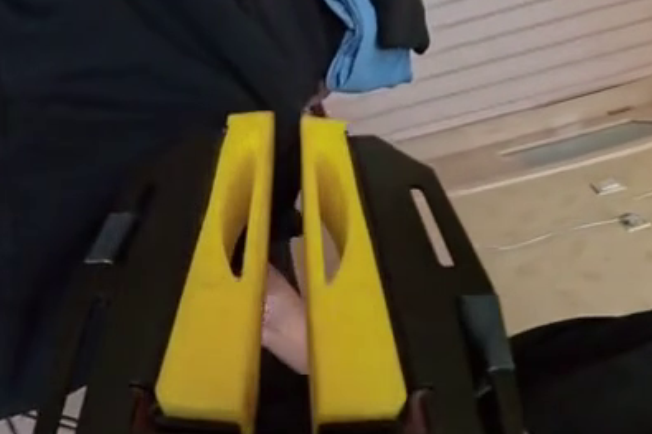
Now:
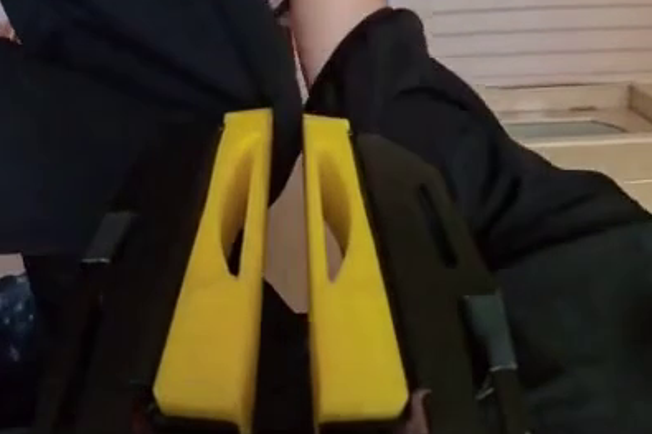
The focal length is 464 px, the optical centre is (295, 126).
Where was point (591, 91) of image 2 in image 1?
[625, 91]
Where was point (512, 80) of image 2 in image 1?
[544, 97]
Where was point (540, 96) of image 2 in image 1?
[575, 108]
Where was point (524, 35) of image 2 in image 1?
[547, 51]
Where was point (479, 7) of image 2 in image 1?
[498, 33]
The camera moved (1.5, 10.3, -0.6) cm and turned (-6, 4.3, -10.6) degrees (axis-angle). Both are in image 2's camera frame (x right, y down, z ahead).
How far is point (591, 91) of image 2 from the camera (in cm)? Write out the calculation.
In image 1: (625, 91)
Lens distortion: too large to triangulate
Depth ≈ 267.1 cm
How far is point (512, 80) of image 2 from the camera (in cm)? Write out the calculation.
In image 1: (544, 97)
Lens distortion: too large to triangulate
Depth ≈ 282.1 cm
